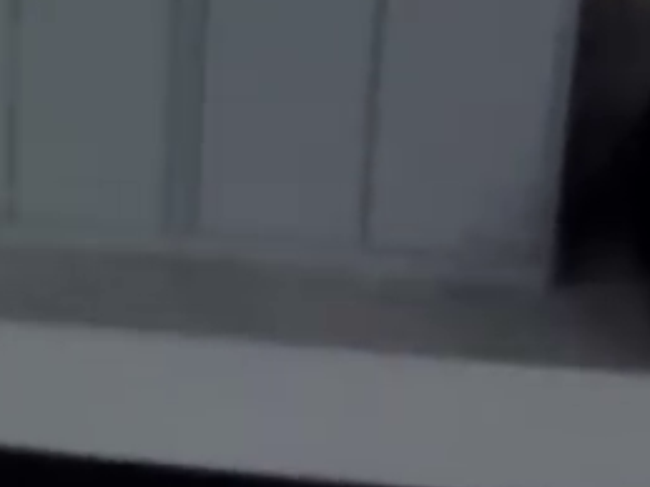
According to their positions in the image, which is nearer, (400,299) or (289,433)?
(289,433)

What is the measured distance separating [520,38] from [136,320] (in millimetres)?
1158

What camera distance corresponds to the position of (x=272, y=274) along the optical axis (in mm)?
3574

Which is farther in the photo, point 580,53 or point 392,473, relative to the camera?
point 580,53

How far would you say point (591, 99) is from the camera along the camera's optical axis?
12.391ft

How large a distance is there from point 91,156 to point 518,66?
1.140 meters

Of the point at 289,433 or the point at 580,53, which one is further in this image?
the point at 580,53

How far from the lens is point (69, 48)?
3546 mm

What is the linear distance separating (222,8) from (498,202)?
2.847ft

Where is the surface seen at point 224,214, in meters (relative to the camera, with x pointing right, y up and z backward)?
(-0.265, 0.078, -3.635)

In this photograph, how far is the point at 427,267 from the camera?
3585 millimetres

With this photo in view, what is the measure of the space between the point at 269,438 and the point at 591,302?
2.600 m

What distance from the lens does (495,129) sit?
136.66 inches

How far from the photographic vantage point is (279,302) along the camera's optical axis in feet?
11.060

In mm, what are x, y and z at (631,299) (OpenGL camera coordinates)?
(781, -142, -3497)

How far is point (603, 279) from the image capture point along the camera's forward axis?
3.651 meters

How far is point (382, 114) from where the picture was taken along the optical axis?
3496mm

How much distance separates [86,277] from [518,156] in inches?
44.76

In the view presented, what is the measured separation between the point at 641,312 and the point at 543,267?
28.4 cm

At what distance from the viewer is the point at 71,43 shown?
353.9 cm

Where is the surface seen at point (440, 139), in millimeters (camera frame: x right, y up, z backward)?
(289, 263, -3499)
